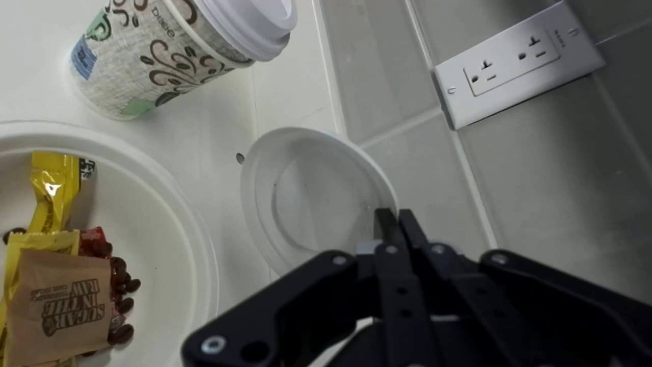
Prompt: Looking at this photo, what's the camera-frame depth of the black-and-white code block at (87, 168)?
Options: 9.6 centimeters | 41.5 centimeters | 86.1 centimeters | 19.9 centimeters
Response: 19.9 centimeters

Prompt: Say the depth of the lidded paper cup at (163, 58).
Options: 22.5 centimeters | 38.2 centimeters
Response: 22.5 centimeters

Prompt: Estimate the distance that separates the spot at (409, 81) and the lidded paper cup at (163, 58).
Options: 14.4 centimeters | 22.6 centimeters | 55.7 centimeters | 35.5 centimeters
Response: 22.6 centimeters

